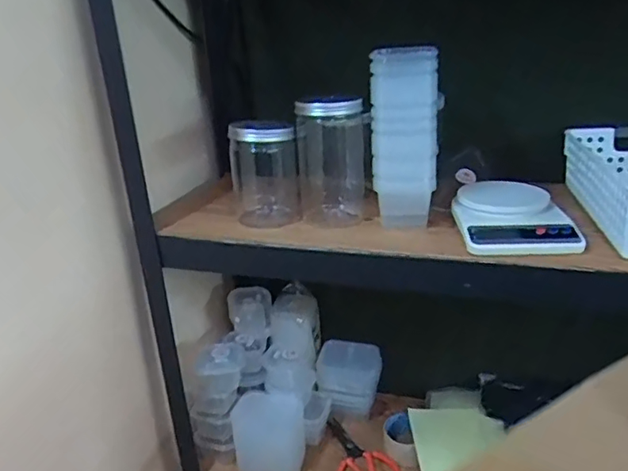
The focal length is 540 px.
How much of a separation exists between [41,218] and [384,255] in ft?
1.559

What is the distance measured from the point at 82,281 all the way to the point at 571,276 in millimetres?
644

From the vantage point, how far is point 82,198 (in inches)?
30.15

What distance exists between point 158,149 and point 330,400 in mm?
548

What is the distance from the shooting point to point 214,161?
3.302 ft

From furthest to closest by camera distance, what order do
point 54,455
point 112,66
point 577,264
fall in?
point 54,455 > point 112,66 > point 577,264

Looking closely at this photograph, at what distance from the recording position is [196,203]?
0.855 meters

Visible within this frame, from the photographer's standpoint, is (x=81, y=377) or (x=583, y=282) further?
(x=81, y=377)

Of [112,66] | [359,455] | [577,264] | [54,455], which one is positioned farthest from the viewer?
[359,455]

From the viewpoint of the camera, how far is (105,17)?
650 millimetres

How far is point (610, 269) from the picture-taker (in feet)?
1.911

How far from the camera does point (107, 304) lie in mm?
806

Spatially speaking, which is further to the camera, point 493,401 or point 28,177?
point 493,401

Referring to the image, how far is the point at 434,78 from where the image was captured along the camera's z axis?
650 millimetres

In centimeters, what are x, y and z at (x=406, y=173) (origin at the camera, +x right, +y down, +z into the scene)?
(11.8, -7.9, 69.1)

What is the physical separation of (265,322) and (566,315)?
538 mm

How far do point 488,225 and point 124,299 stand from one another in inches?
21.09

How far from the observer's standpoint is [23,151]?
0.725m

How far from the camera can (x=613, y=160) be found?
819 millimetres

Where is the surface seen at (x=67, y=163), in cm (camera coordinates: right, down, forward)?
(-34.0, -9.9, 74.7)

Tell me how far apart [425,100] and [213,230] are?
32.6cm

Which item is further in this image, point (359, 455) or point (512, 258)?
point (359, 455)

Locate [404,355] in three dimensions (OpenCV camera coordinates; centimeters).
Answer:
(17.7, 23.5, 106.1)
